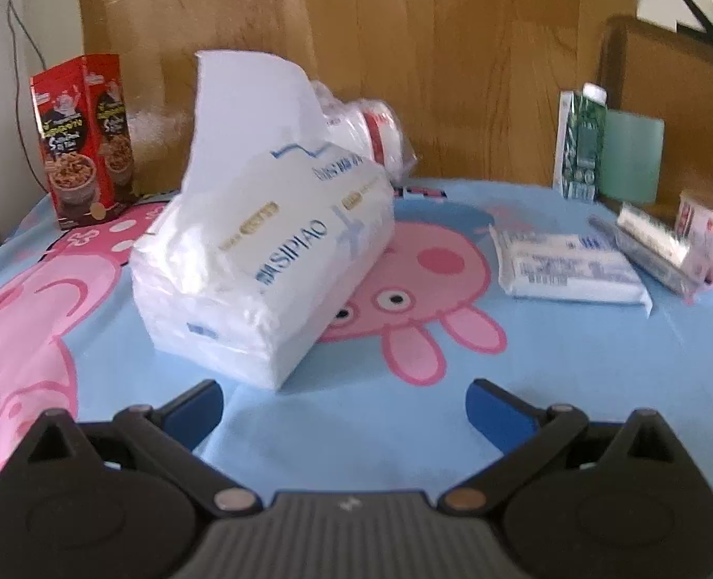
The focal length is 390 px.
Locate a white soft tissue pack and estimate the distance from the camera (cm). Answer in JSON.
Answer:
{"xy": [262, 258], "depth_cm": 15.8}

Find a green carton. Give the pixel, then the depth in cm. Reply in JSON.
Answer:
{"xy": [577, 141], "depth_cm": 34.9}

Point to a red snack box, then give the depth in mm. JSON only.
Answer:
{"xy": [83, 137], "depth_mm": 311}

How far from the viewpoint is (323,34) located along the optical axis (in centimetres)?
38.8

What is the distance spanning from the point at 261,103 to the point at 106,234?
26.3 centimetres

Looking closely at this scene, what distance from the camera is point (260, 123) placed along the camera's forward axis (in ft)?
0.565

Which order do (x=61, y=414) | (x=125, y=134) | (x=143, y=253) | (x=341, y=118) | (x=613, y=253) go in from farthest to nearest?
(x=125, y=134), (x=341, y=118), (x=613, y=253), (x=143, y=253), (x=61, y=414)

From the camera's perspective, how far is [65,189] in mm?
335

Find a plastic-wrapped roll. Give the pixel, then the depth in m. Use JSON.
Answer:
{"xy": [371, 132], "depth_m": 0.341}

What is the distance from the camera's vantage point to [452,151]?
1.464 feet

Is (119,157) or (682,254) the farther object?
(119,157)

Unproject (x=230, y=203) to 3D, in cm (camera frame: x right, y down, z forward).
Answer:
(-5.5, -3.8, 16.2)

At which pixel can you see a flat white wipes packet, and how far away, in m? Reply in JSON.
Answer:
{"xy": [570, 267], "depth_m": 0.213}

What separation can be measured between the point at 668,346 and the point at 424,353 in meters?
0.148

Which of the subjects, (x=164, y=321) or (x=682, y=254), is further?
(x=682, y=254)

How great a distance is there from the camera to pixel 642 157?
0.329 meters

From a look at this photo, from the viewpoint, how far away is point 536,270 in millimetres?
211

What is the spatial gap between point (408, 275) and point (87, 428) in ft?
0.645

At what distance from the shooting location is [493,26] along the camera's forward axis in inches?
13.86

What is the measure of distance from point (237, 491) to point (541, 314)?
190 millimetres

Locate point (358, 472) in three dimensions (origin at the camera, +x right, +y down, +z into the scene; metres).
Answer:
(0.001, 0.067, 0.132)

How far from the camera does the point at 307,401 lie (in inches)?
6.35
